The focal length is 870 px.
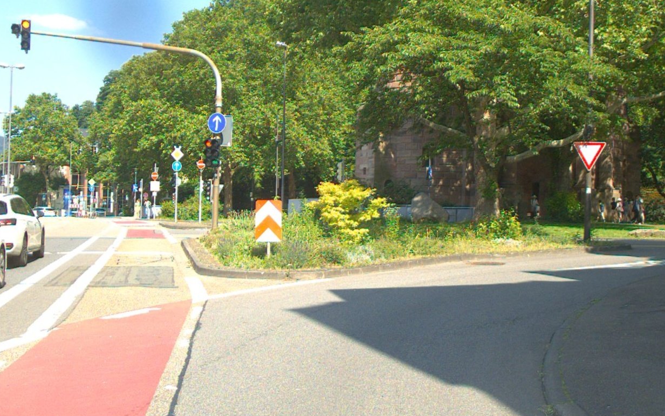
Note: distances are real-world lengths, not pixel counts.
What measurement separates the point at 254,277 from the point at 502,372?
27.8 feet

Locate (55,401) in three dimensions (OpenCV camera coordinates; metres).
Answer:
(-2.08, 1.39, 6.48)

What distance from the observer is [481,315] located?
11356 mm

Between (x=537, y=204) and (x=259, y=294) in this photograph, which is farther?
(x=537, y=204)

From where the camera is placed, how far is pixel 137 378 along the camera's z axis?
731 cm

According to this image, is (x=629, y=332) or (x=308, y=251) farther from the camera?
(x=308, y=251)

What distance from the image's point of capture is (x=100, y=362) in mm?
7994

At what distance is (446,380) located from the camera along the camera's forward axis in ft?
24.3

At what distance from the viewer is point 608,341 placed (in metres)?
8.96

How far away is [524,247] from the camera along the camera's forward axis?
71.2 feet

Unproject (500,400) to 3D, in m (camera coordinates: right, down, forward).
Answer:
(1.30, 1.41, 6.82)

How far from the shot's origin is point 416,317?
36.4 feet

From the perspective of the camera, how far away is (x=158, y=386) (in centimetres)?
707

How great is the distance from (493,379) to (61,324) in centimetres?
533

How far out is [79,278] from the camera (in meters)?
15.6

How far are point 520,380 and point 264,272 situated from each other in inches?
343

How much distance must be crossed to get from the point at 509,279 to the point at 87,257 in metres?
10.4

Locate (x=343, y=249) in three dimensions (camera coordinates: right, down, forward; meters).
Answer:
(0.21, 0.79, 17.70)

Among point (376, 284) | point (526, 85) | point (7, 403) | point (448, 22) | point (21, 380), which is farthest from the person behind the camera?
point (448, 22)

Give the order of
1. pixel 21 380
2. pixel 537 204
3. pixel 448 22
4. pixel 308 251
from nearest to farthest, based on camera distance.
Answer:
pixel 21 380
pixel 308 251
pixel 448 22
pixel 537 204

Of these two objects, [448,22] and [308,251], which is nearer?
[308,251]

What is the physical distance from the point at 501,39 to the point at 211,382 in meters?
14.8

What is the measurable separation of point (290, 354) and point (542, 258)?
12.7 meters
